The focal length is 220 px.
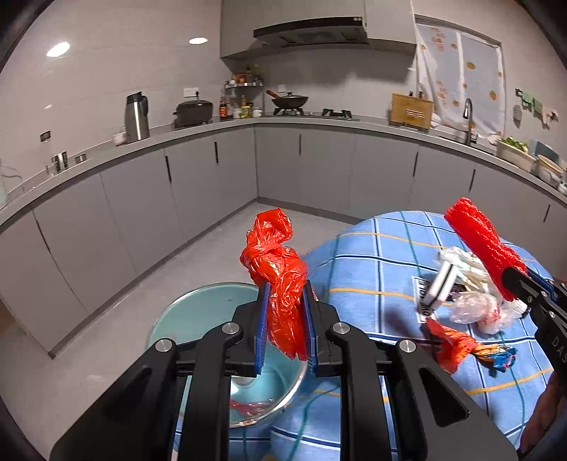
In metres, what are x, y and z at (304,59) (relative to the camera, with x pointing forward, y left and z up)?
(1.614, -0.199, 1.674)

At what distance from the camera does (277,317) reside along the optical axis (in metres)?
0.10

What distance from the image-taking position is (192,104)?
4.201ft

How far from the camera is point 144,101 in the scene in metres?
0.77

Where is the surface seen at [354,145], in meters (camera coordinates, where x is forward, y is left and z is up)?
(1.341, -0.476, 0.591)

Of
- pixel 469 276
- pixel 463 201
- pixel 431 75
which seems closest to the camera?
pixel 463 201

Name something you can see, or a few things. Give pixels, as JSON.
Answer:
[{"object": "clear plastic bag", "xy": [475, 309]}]

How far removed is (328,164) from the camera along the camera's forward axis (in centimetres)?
150.6

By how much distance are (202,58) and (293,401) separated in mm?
2352

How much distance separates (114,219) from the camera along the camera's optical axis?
0.85 meters

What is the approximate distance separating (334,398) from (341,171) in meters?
1.48

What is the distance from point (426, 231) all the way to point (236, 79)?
2218mm

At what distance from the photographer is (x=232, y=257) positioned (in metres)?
1.35

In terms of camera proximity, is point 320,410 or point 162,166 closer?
point 320,410

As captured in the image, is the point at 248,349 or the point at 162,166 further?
the point at 162,166

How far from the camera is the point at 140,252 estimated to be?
1.04 metres

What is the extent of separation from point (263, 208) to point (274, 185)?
0.23 meters

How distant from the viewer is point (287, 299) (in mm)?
107
